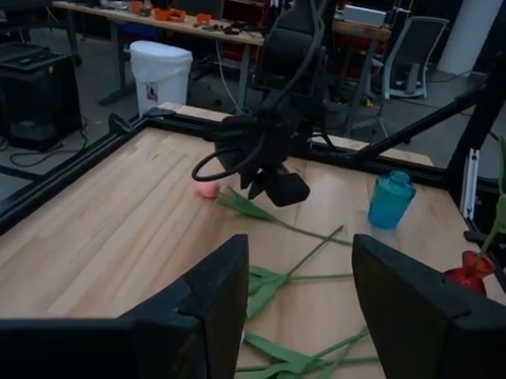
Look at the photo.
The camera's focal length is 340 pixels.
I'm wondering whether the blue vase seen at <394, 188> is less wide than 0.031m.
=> no
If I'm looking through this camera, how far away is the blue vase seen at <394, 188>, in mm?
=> about 571mm
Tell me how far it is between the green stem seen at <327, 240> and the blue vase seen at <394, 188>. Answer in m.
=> about 0.14m
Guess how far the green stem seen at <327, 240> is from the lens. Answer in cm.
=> about 55cm
